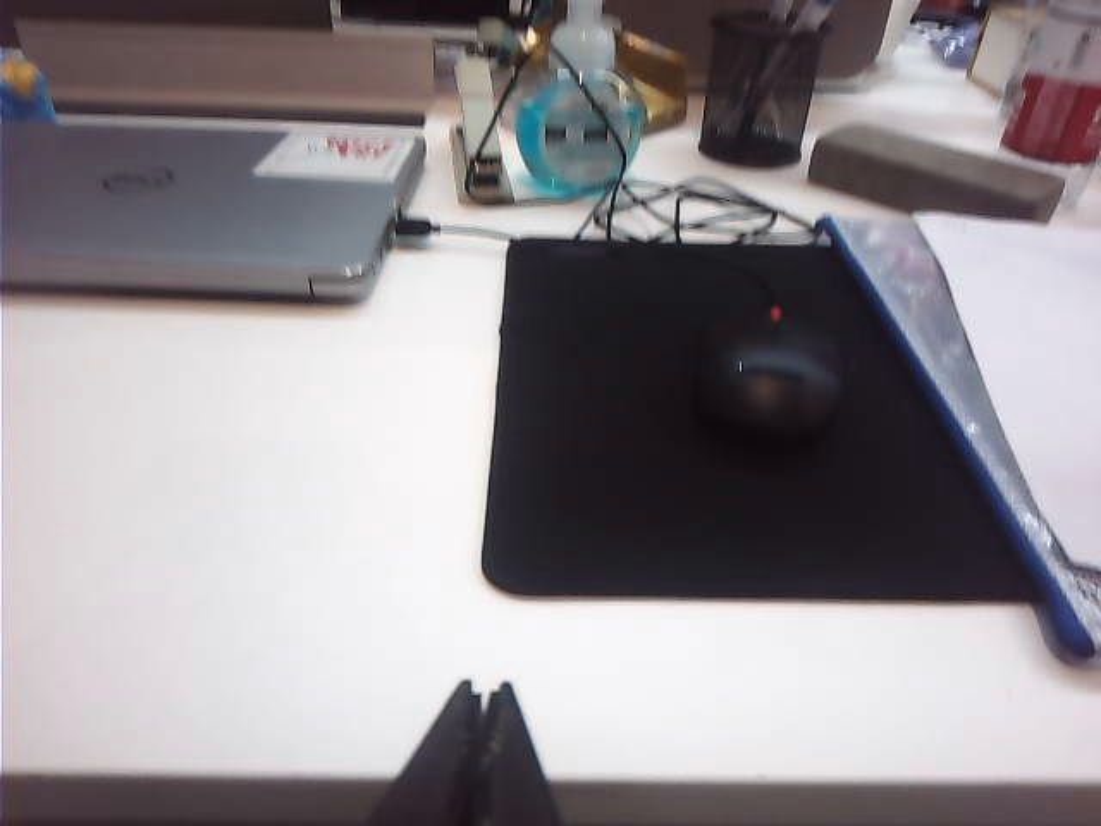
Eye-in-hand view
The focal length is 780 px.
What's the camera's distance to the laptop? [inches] 17.9 in.
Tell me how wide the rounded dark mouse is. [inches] 2.3 in.
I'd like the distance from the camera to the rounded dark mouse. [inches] 12.7 in.
